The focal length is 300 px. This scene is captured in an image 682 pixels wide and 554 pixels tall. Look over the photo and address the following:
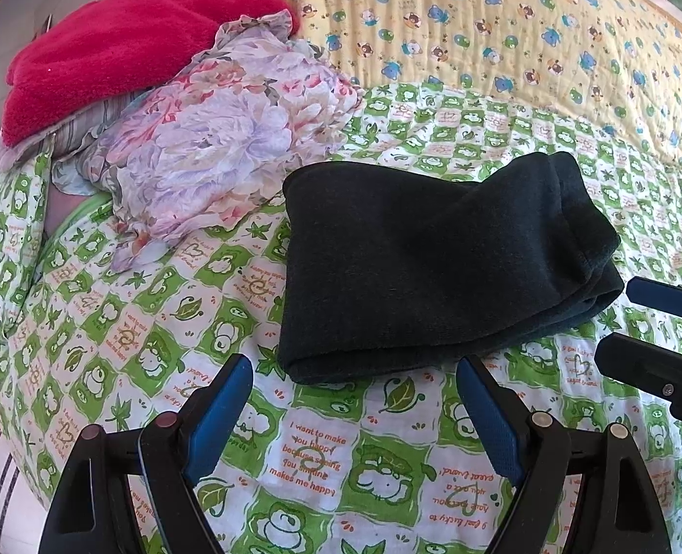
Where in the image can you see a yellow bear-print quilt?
(506, 22)

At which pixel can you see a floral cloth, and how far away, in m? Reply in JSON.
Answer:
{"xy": [224, 143], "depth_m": 0.305}

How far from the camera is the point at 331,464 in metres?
0.132

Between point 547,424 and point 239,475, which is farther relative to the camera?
point 239,475

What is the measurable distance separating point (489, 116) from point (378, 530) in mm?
527

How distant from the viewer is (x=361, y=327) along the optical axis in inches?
5.44

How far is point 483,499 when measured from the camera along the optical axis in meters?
0.107

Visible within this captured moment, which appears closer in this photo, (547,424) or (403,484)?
(547,424)

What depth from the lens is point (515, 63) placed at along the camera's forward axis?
0.357 metres

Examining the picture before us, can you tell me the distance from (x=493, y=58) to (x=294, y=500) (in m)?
0.626

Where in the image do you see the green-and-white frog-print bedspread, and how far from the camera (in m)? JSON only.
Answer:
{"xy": [312, 459], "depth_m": 0.134}

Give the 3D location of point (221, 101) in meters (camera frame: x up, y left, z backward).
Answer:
(0.228, 0.159, -0.321)

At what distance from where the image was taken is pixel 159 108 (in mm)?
286

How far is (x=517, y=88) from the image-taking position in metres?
0.387

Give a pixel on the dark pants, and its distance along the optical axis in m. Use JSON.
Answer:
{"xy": [433, 260], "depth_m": 0.165}

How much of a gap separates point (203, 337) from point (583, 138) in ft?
1.919

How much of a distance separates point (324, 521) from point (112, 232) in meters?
0.364

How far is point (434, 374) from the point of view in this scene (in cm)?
16.7

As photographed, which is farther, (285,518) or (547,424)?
(285,518)

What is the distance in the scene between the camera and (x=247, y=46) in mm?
335

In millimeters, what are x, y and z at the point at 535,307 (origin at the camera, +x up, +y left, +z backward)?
(-18, -113, -148)

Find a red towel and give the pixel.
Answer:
(117, 46)
